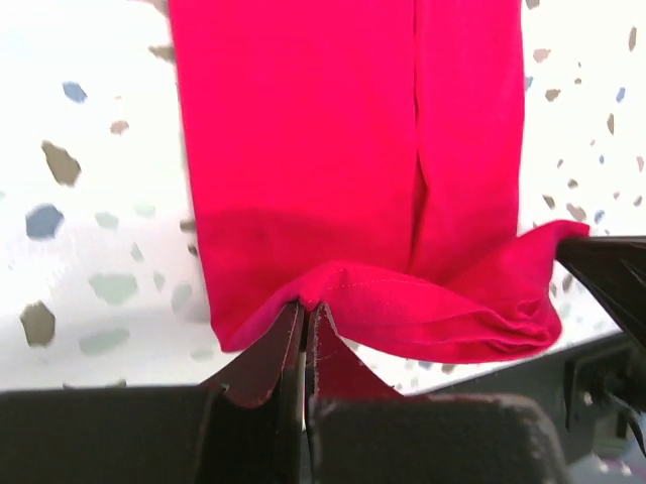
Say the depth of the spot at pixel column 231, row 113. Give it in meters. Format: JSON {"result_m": 0.19}
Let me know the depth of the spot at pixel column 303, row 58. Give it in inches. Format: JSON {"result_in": 8}
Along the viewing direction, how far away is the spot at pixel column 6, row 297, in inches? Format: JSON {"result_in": 6}
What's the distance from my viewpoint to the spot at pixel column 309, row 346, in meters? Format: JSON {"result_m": 0.10}
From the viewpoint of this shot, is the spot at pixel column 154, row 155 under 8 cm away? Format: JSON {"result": false}
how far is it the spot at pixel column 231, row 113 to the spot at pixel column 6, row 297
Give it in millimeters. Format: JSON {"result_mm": 125}
